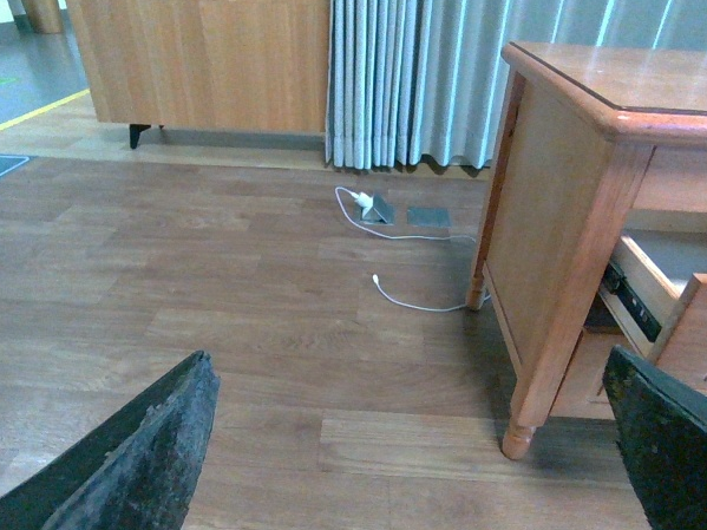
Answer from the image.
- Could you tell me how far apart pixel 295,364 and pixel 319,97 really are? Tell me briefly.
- Somewhere around 42.7 inches.
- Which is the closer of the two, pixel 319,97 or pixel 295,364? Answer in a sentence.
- Pixel 295,364 is closer to the camera.
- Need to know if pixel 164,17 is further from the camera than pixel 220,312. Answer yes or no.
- Yes.
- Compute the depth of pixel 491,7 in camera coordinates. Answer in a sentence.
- The depth is 56.1 inches.
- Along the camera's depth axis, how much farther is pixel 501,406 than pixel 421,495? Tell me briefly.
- by 5.5 inches
